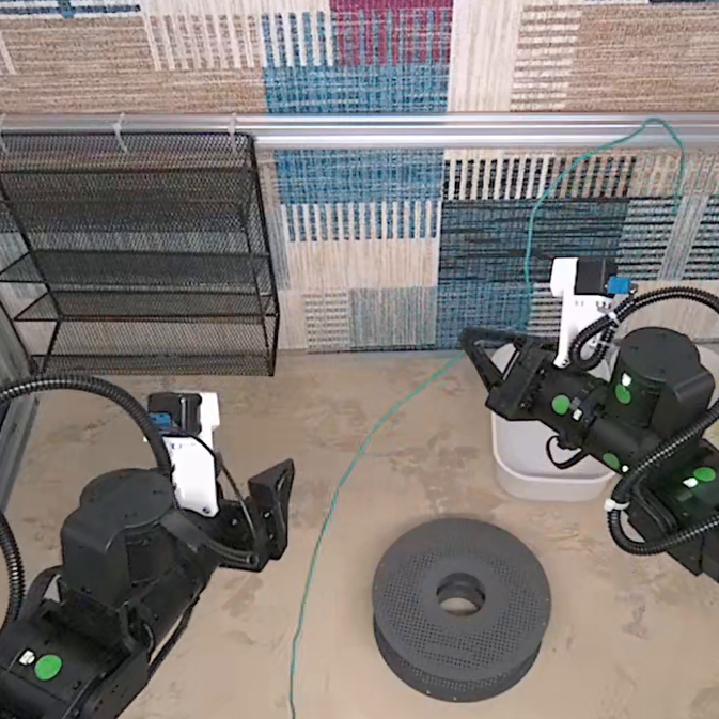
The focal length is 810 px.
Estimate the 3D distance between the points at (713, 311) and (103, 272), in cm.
83.5
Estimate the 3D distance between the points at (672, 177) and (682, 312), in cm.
24.4
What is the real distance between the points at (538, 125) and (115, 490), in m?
0.727
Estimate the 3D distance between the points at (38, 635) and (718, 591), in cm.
79.2
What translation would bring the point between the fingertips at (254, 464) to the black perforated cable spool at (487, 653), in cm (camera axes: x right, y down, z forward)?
22.2, 20.7, 16.2
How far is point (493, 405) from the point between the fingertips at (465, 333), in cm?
9.8
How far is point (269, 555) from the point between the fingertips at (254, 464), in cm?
10.2
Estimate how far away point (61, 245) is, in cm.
111.9
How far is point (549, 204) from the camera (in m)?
1.096
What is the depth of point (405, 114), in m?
0.983
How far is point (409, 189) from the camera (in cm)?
107.5
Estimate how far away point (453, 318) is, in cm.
123.9
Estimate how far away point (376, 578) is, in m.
0.923
